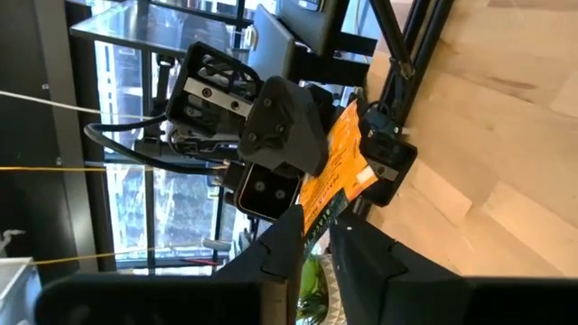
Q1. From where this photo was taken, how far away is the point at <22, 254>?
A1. approximately 3.17 m

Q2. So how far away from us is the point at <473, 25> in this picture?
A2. approximately 0.41 m

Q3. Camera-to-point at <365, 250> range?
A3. approximately 0.07 m

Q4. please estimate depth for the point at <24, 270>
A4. approximately 2.96 m

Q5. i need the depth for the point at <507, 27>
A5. approximately 0.37 m

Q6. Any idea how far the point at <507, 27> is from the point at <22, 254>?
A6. approximately 4.43 m

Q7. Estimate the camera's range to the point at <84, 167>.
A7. approximately 3.01 m

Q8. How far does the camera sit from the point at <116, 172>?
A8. approximately 3.26 m

